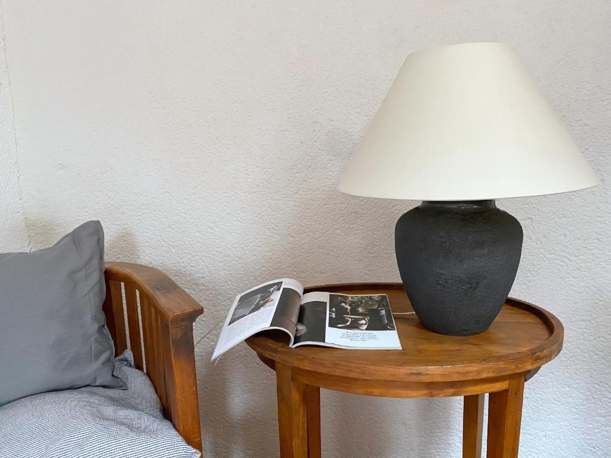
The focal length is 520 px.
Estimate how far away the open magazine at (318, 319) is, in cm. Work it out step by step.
Edges: (211, 356), (401, 346)
Actual span ≈ 35.0 cm
Span in pixels = √((401 - 211)² + (356 - 346)²) = 190 px
Distance from the camera = focal length × actual span / span in pixels = 520 × 35.0 / 190 = 95.8 cm
